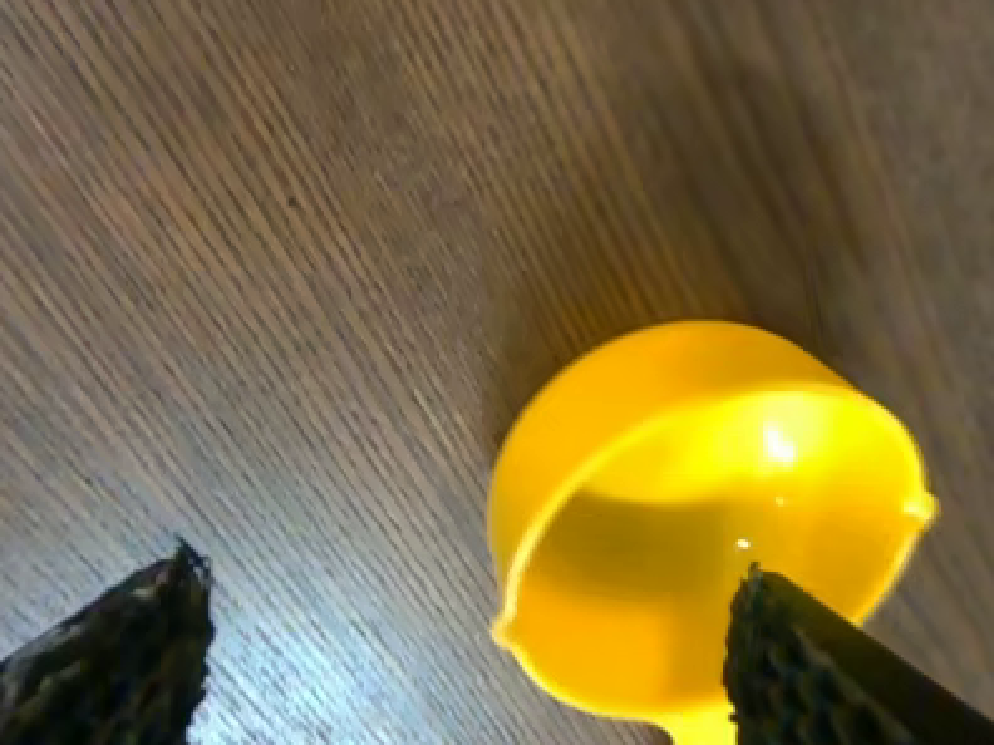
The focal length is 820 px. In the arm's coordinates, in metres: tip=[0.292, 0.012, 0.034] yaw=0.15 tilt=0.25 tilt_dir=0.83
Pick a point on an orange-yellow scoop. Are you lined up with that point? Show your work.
Orange-yellow scoop: at (701, 460)
Going straight down, the gripper lands at: (423, 441)
Offset right in the image: about 0.050 m
Offset up in the image: about -0.006 m
Image right, in the arm's axes = (cos(yaw), sin(yaw)) = (cos(0.15), sin(0.15)) = (0.989, 0.149)
Image up, in the arm's axes = (-sin(yaw), cos(yaw)) = (-0.149, 0.989)
Move = offset right * image right + offset up * image up = 0.050 * (0.989, 0.149) + (-0.006) * (-0.149, 0.989) = (0.050, 0.002) m
Target = tip + move = (0.292, 0.012) + (0.050, 0.002) = (0.342, 0.014) m
Distance to move = sqrt(0.050^2 + 0.002^2) = 0.050 m
Lined up (within 0.02 m)? 0.050 >= 0.02, so no
